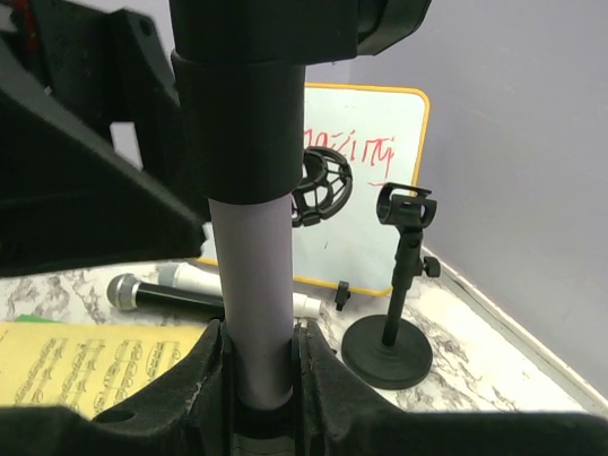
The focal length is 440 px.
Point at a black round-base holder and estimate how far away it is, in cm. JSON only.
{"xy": [398, 367], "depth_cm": 52.5}
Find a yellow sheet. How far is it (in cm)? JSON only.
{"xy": [78, 367], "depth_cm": 54.5}
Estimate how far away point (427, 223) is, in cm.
41.9
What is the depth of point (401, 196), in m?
0.416
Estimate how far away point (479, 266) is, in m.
0.640
